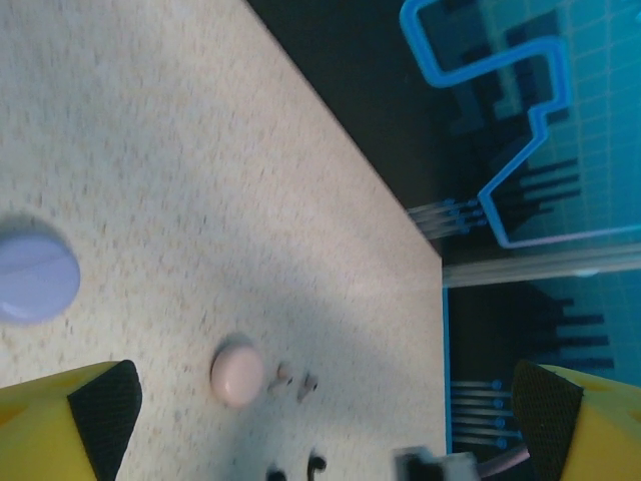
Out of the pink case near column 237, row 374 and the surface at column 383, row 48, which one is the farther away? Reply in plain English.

Checking the pink case near column 237, row 374 against the surface at column 383, row 48, the farther from the camera turns out to be the surface at column 383, row 48.

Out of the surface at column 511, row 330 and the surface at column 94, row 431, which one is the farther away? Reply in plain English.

Checking the surface at column 511, row 330 against the surface at column 94, row 431, the farther from the camera turns out to be the surface at column 511, row 330.

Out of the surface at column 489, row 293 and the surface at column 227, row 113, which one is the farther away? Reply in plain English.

Checking the surface at column 489, row 293 against the surface at column 227, row 113, the farther from the camera turns out to be the surface at column 489, row 293.

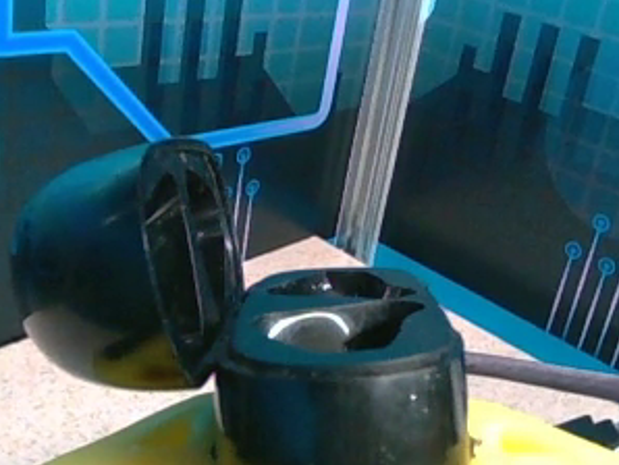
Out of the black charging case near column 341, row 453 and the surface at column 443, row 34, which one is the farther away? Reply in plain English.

Checking the black charging case near column 341, row 453 against the surface at column 443, row 34, the farther from the camera turns out to be the surface at column 443, row 34.

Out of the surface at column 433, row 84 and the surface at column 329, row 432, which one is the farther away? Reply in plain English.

Checking the surface at column 433, row 84 against the surface at column 329, row 432, the farther from the camera turns out to be the surface at column 433, row 84.

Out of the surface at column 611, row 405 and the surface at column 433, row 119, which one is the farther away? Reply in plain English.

Checking the surface at column 611, row 405 against the surface at column 433, row 119, the farther from the camera turns out to be the surface at column 433, row 119.

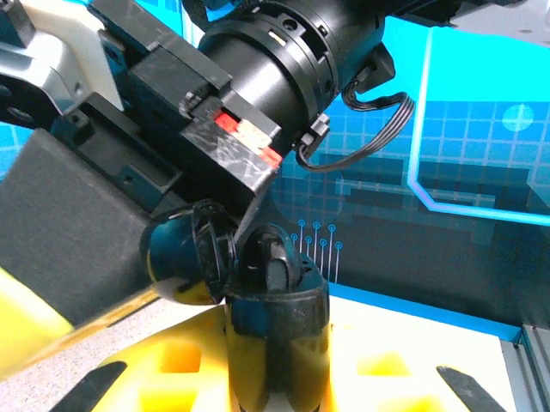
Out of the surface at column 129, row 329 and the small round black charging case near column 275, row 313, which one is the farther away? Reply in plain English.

Checking the surface at column 129, row 329 against the small round black charging case near column 275, row 313, the farther from the camera turns out to be the surface at column 129, row 329.

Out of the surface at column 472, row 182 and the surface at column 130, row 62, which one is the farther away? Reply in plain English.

Checking the surface at column 472, row 182 against the surface at column 130, row 62, the farther from the camera turns out to be the surface at column 472, row 182.

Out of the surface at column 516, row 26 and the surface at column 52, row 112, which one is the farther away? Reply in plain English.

Checking the surface at column 516, row 26 against the surface at column 52, row 112, the farther from the camera turns out to be the surface at column 516, row 26.

